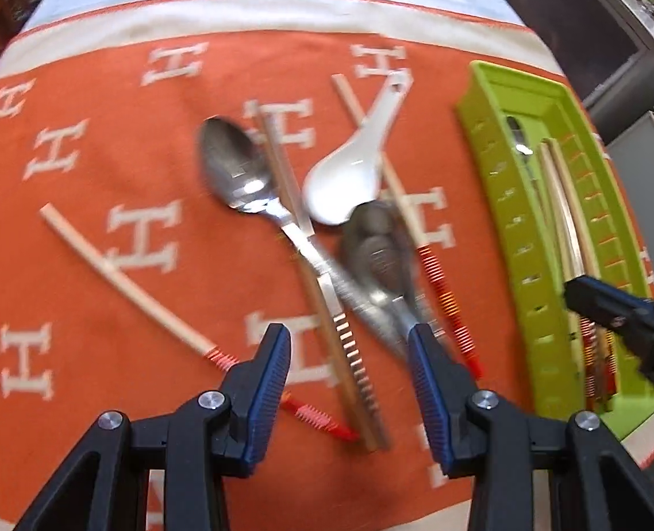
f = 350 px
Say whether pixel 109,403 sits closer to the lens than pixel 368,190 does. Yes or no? Yes.
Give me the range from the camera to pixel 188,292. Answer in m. 0.187
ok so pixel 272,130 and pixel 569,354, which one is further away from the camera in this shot pixel 272,130
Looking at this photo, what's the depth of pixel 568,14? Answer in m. 0.507
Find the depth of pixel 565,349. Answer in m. 0.170
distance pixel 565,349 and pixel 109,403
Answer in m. 0.263
